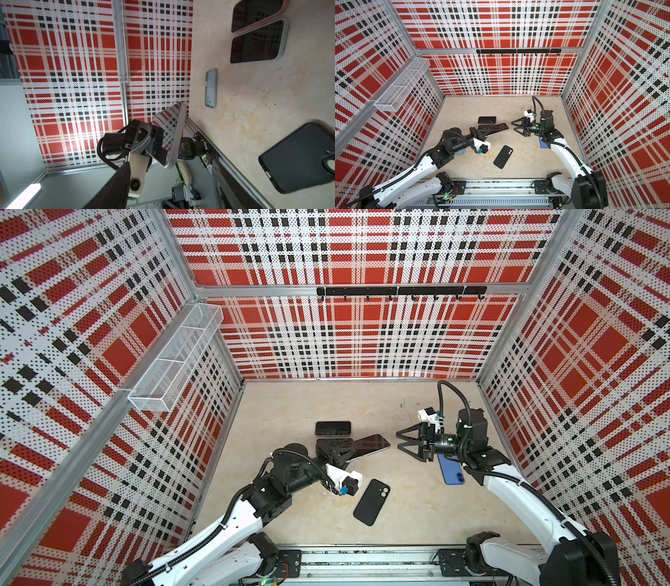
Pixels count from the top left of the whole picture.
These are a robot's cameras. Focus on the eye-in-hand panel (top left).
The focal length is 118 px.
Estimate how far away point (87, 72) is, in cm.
67.8
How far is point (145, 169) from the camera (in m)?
0.255
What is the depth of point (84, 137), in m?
0.753
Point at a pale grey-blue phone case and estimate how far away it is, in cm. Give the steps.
Position in the image: (210, 87)
Edges: (210, 107), (211, 69)
Size in the image = √((211 - 210)² + (107 - 69)²) = 38 px
True size ≈ 15.4 cm
Depth = focal length · true size / size in the image = 118 · 15.4 / 38 = 47.8 cm
